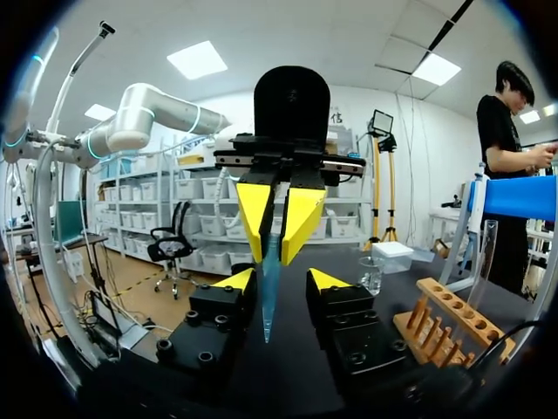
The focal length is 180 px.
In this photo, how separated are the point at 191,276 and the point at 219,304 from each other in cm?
236.5

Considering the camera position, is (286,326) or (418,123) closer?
(286,326)

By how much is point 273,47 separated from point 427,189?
2823mm

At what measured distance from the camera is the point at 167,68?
1543 mm

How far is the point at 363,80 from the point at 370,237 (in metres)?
2.138

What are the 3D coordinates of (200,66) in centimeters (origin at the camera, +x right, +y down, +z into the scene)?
(-101.0, -170.1, 164.8)

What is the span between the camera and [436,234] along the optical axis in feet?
6.681

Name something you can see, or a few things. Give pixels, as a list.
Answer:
- beaker (372,275)

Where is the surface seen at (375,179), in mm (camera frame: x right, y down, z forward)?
(919, -242, 1646)

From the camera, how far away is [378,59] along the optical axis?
4.867 feet

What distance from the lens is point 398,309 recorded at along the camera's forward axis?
27.8cm

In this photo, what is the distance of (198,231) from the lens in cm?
206.0

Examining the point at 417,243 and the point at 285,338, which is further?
the point at 417,243

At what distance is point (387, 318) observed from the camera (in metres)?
0.260

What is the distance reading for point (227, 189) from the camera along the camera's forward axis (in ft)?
6.472

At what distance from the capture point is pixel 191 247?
1688 millimetres

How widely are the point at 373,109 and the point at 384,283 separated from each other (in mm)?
2612
